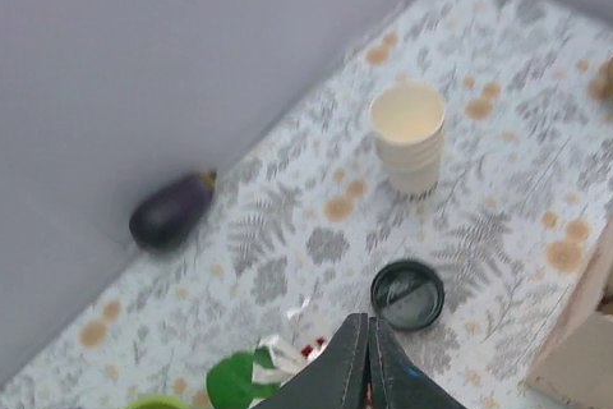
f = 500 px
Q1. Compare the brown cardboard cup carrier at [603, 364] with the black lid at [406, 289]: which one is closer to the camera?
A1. brown cardboard cup carrier

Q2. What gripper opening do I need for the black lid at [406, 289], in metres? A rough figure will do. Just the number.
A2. 0.09

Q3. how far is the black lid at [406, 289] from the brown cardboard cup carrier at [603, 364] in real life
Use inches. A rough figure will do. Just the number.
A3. 11

